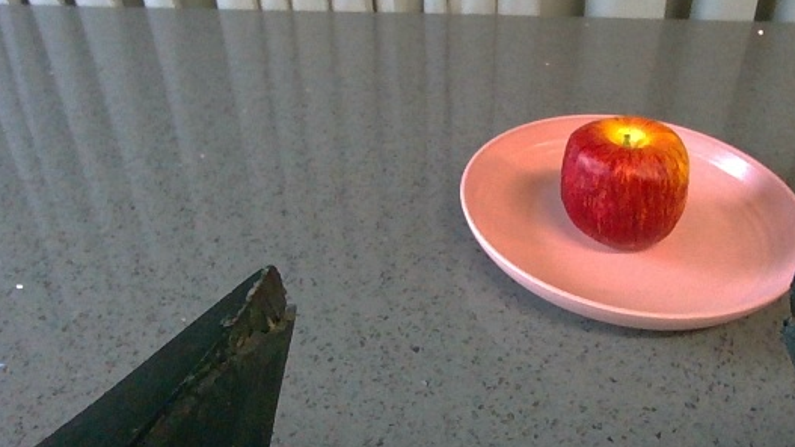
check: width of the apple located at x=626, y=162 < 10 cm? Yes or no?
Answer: Yes.
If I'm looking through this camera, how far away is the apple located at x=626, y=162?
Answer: Approximately 30 cm.
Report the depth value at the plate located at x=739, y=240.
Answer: Approximately 34 cm.
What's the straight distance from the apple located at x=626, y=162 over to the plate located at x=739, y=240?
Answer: Approximately 10 cm.
